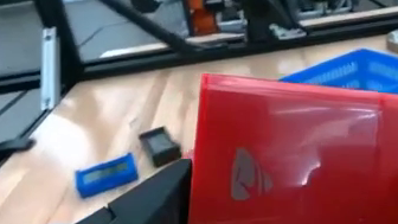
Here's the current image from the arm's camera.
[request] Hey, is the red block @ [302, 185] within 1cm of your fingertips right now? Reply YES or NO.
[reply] NO.
